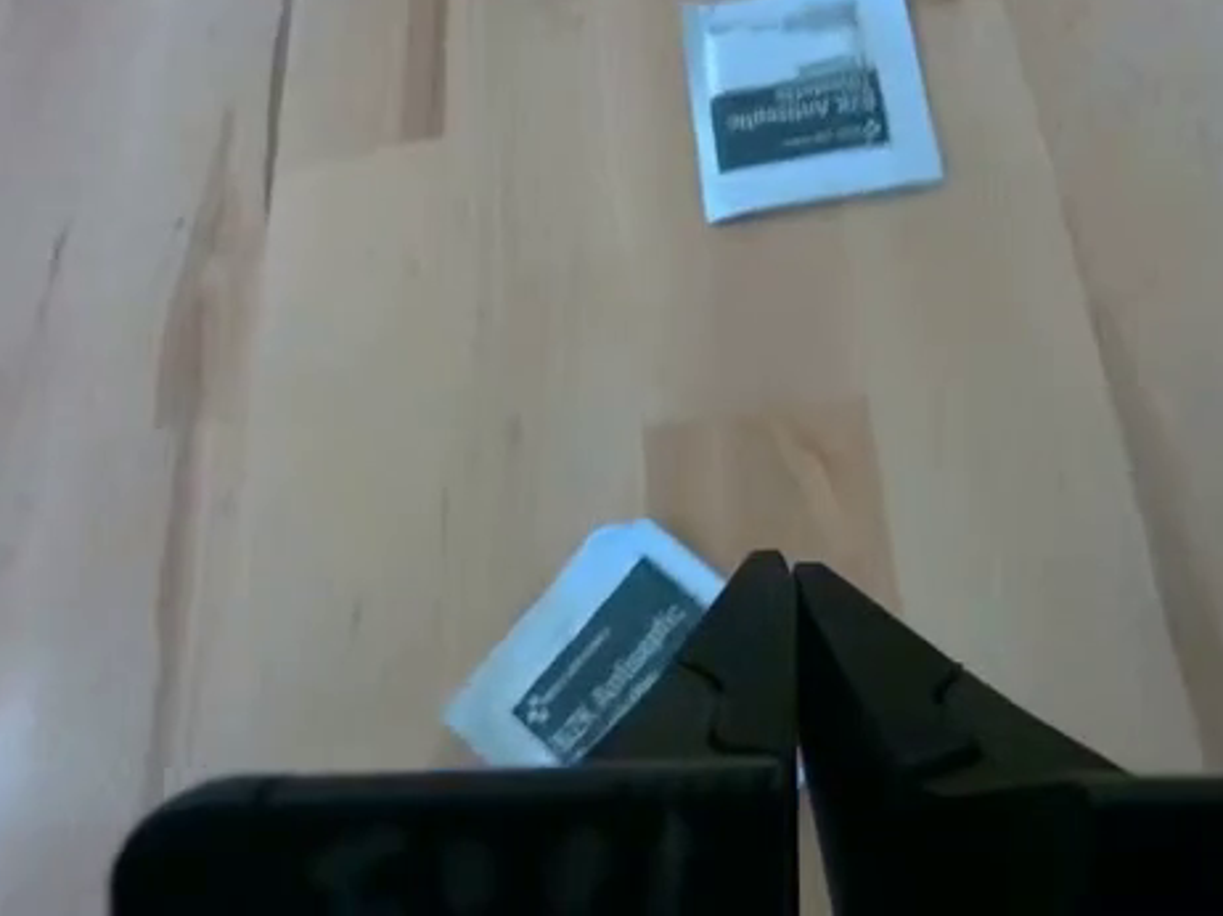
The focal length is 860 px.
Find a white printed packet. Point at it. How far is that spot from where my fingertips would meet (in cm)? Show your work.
Where the fingertips would meet: pixel (801, 597), depth ≈ 11.0 cm
White printed packet: pixel (811, 117), depth ≈ 18.4 cm
Forward = object depth − fingertip depth = 18.4 − 11.0 = 7.4 cm
Right of the fingertips ≈ 0.9 cm
Down from the fingertips ≈ -9.0 cm
Total distance = √(forward² + right² + down²) = √(7.4² + 0.9² + (-9.0)²) = 11.7 cm
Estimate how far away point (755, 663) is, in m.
0.076
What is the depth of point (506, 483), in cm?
16.8
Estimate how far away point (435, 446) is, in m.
0.174
